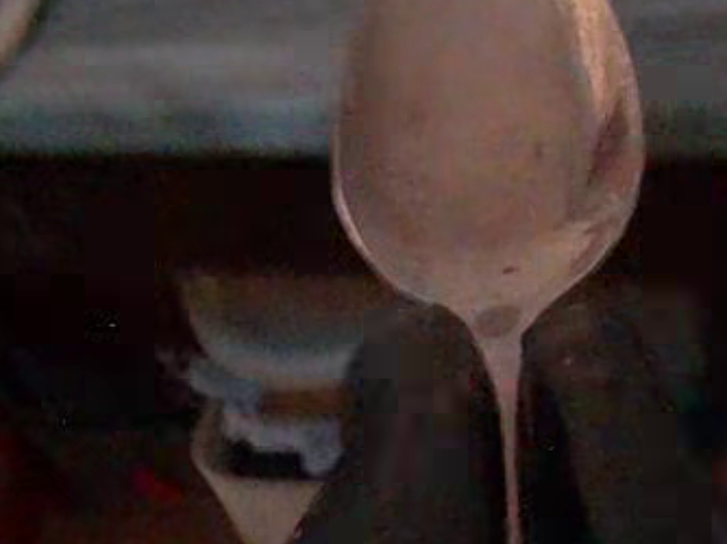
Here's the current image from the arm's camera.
Looking through the camera, the spoon near column 486, row 114 is about 12.1cm away.
Going straight from the spoon near column 486, row 114 to point column 514, row 414 covers 4.9cm.
In camera coordinates, point column 83, row 462 has a depth of 99.0cm.
From the lens, point column 514, row 414 is about 8.8cm away.
Seen from the camera, of point column 684, row 118 and point column 466, row 188 the further one is point column 684, row 118.
As the crow flies, point column 488, row 416 to point column 684, row 118 is 19.9cm.
As the crow flies, point column 260, row 501 to point column 83, row 462 is 30.5cm.
Seen from the camera, of point column 281, row 151 and point column 488, row 416 the further one is point column 281, row 151.
